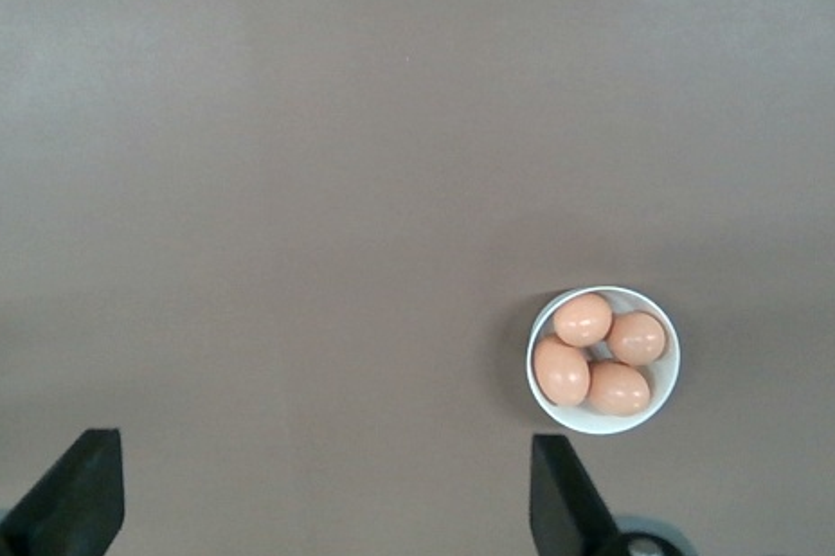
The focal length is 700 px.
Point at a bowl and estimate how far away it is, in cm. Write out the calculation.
Position in the image: (659, 373)
Endpoints: (602, 286), (602, 434)
Span in pixels = 434 − 286 = 148 px
Real span ≈ 11.6 cm
Distance = focal length × real span ÷ span in pixels = 700 × 11.6 ÷ 148 = 54.9 cm
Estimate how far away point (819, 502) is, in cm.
59.5
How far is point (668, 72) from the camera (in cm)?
55.7
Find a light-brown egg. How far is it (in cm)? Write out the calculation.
Position in the image: (636, 340)
Endpoints: (609, 338), (664, 338)
Span in pixels = 664 − 609 = 55 px
Real span ≈ 4.2 cm
Distance = focal length × real span ÷ span in pixels = 700 × 4.2 ÷ 55 = 53.5 cm
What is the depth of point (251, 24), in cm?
55.6
